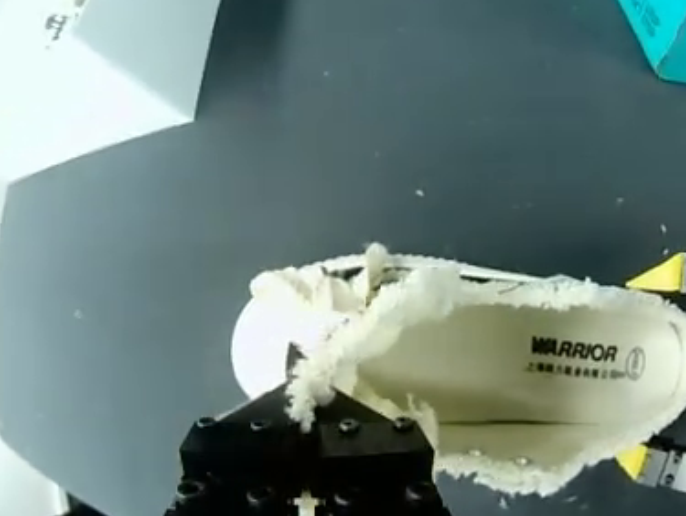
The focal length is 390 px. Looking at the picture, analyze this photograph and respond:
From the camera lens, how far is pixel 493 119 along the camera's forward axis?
23.0 cm

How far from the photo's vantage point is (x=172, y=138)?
0.306 metres

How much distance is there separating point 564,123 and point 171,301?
312 millimetres

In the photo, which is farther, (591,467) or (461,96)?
(461,96)

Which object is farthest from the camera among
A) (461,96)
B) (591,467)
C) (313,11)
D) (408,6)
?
(313,11)

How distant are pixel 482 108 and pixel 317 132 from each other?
117 mm

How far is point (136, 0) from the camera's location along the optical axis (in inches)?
8.46

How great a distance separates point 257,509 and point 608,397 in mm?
188

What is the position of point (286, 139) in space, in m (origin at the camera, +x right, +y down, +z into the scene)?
(-0.040, -0.086, 0.272)

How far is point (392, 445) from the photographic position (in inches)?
2.97

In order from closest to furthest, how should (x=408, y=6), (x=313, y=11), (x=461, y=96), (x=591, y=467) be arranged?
(x=591, y=467)
(x=461, y=96)
(x=408, y=6)
(x=313, y=11)

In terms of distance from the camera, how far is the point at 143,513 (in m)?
0.257

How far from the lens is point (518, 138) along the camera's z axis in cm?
22.3

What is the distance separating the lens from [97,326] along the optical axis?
0.982ft

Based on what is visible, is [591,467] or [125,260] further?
[125,260]

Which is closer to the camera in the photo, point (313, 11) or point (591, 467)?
point (591, 467)

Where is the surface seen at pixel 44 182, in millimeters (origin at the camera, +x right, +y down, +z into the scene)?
(-364, -93, 366)

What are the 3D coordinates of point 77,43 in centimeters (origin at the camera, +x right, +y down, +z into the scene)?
(-16.6, -13.9, 17.6)

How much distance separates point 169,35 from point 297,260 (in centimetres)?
21.6

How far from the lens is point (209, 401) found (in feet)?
0.835

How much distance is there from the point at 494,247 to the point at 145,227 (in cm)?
27.0

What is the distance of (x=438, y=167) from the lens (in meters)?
0.237

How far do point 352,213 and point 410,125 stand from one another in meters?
0.072
